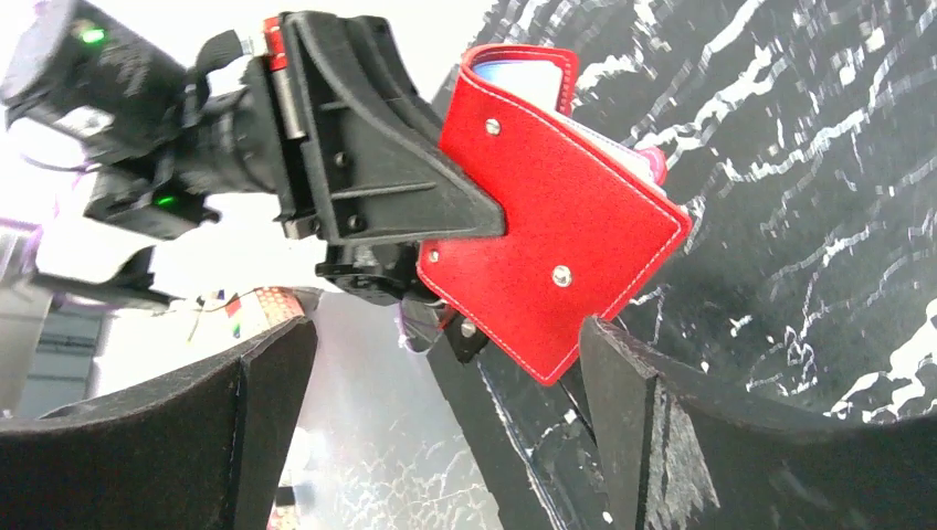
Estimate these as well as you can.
lens-to-card holder at [597, 225] distance (inches):
7
the card holder at [597, 225] sideways correction (inches):
right: 2
